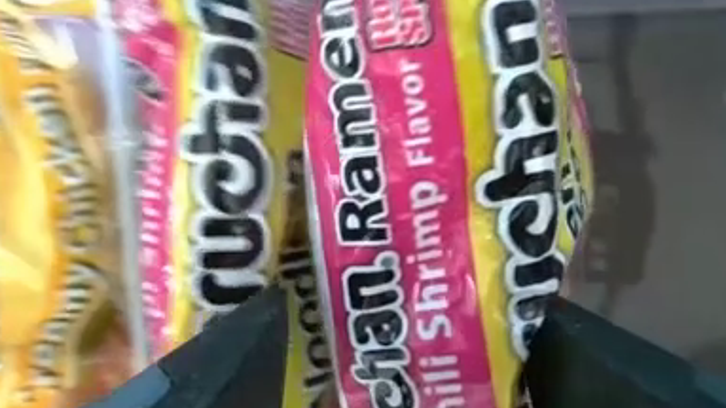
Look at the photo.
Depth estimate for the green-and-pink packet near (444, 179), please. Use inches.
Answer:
3.6 inches
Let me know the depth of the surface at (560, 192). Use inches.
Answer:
3.7 inches
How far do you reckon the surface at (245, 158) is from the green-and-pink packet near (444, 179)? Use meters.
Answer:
0.036 meters
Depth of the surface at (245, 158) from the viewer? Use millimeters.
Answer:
107 millimeters
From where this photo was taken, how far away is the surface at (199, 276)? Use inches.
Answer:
4.1 inches
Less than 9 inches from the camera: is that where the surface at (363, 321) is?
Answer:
yes
